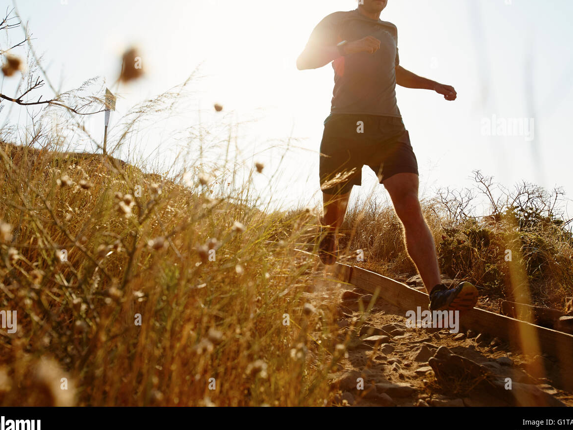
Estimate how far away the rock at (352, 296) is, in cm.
371.3
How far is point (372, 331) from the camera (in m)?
2.910
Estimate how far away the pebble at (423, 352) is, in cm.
242.8
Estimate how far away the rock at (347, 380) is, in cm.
198.4
